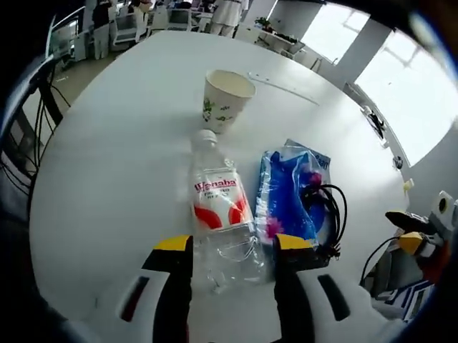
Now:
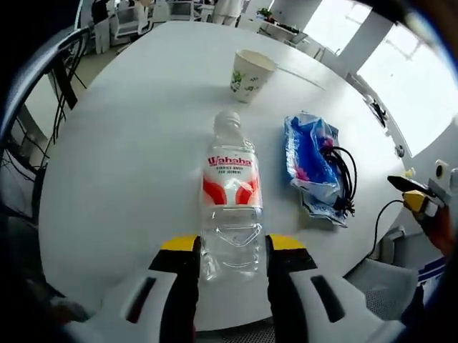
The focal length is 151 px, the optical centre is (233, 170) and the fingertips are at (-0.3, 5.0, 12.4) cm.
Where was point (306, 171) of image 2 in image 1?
[281, 220]
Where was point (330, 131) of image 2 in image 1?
[318, 164]
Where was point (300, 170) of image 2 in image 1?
[274, 220]
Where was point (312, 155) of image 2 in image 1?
[291, 201]
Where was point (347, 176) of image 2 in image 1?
[336, 217]
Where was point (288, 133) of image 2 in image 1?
[264, 174]
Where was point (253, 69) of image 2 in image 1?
[224, 97]
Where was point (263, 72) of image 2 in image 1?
[236, 99]
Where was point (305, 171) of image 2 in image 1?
[279, 221]
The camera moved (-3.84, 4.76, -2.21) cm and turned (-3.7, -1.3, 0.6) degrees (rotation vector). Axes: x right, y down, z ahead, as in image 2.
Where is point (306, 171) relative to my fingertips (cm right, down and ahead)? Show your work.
Same point in image 1: (281, 220)
Lens distortion: too large to triangulate
Estimated depth ≈ 19.1 cm
Right of the camera ≈ 10.1 cm
Down from the camera ≈ 0.1 cm
From the fingertips = (right, down, depth) − fingertips = (10.1, 0.1, 19.1) − (-0.3, 5.0, 12.4) = (10.4, -4.9, 6.7) cm
Between the fingers? no
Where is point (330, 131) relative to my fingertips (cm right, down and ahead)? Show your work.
Same point in image 1: (318, 164)
Lens distortion: too large to triangulate
Estimated depth ≈ 22.6 cm
Right of the camera ≈ 17.5 cm
Down from the camera ≈ -7.0 cm
From the fingertips = (right, down, depth) − fingertips = (17.5, -7.0, 22.6) − (-0.3, 5.0, 12.4) = (17.8, -12.0, 10.2) cm
Between the fingers? no
